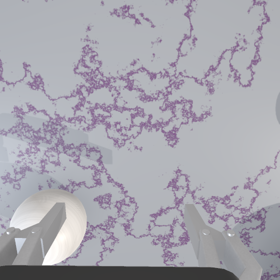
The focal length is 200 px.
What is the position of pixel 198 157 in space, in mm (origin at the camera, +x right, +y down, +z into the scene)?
(60, 18, 208)

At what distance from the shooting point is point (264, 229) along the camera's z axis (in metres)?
0.23

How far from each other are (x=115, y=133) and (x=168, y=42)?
0.10 metres

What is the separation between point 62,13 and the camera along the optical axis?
0.18 m

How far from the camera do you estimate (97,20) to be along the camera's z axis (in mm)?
177

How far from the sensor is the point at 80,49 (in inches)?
7.21

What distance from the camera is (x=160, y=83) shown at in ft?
0.62

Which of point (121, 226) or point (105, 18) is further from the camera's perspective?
point (121, 226)

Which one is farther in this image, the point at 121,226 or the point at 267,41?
the point at 121,226

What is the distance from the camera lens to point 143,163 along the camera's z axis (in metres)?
0.21

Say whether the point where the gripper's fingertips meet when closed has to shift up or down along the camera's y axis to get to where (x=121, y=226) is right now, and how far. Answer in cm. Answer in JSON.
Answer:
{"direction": "down", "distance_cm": 4.2}

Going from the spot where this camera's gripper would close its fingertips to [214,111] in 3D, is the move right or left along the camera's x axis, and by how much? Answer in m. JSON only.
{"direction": "right", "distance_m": 0.084}

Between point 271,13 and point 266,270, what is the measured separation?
277 mm

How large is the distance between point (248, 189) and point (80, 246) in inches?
7.88

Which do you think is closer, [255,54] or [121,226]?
[255,54]

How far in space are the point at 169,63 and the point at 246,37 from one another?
2.76 inches

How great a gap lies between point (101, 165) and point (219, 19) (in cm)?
17.4

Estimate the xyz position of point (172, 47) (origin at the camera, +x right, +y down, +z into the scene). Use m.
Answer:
(0.029, -0.083, 0.182)

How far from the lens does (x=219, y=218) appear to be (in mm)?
225

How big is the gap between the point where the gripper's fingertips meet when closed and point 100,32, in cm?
15.5

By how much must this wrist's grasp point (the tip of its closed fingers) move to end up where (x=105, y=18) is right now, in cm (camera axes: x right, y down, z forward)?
(-1.9, -16.2, 1.8)

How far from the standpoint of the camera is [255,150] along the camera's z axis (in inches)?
8.07

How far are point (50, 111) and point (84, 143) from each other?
0.149ft

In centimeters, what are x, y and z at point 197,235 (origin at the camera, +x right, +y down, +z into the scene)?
(3.5, 5.9, 12.4)

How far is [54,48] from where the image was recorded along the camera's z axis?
0.602 ft
